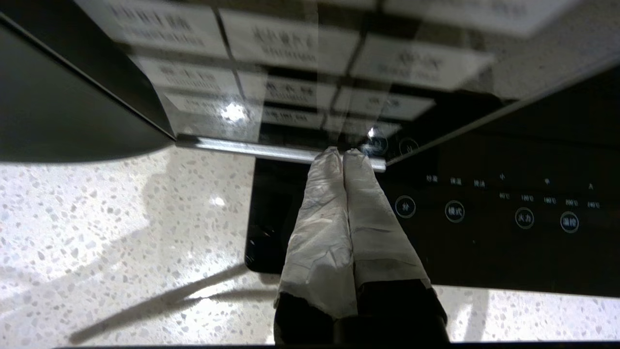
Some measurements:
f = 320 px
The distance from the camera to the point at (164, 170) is 185 millimetres.
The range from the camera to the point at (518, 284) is 194 millimetres.
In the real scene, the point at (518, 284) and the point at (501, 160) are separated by 78 millimetres, point to point.
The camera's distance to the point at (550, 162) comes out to 206 millimetres.
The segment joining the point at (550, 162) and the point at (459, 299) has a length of 110 millimetres.
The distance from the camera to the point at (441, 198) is 194 millimetres.
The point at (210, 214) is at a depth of 186 millimetres.
